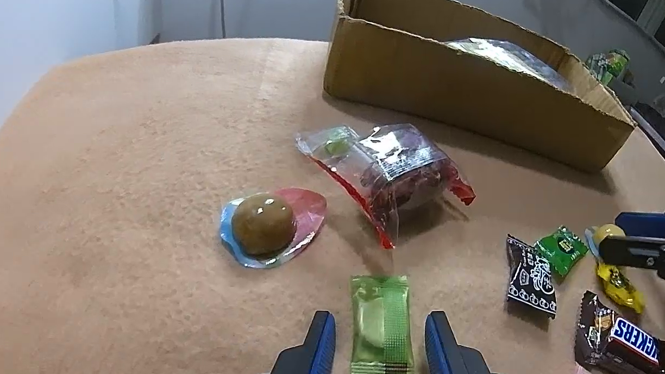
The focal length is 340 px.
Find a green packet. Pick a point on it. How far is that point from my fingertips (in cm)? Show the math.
Where the fingertips would meet: at (380, 322), depth ≈ 13.1 cm
Green packet: at (382, 355), depth ≈ 12.1 cm
Ahead = object depth − fingertip depth = 12.1 − 13.1 = -1.0 cm
Right of the fingertips ≈ 0.1 cm
Down from the fingertips ≈ 1.1 cm
Total distance = √(ahead² + right² + down²) = √((-1.0)² + 0.1² + 1.1²) = 1.5 cm
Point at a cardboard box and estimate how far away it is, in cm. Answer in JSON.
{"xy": [391, 58], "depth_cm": 18.8}
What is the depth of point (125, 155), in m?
0.147
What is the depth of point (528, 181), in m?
0.223
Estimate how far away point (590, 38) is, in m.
0.695
